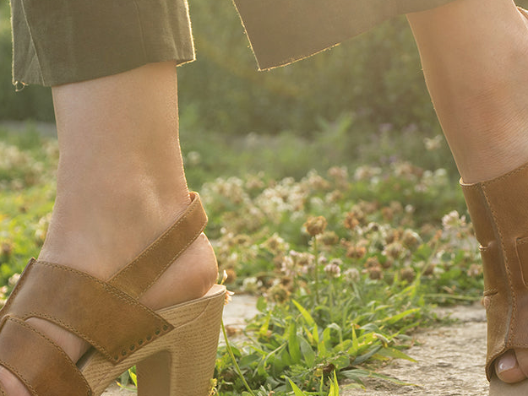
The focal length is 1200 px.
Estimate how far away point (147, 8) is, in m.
0.789
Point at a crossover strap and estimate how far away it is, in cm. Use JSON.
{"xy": [84, 309], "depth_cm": 76.5}
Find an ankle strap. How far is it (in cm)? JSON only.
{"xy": [162, 250], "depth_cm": 79.7}
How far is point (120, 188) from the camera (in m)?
0.787
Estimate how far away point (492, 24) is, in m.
0.729
